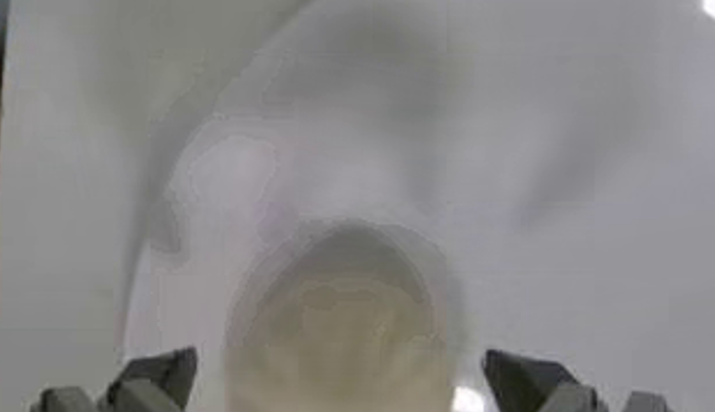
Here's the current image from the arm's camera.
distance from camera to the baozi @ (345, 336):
250 millimetres
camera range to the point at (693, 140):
293 millimetres
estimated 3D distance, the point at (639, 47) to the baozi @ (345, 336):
152 millimetres
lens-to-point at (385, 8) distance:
270 millimetres
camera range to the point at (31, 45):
282 millimetres
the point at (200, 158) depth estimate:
263 millimetres
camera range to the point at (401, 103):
281 millimetres
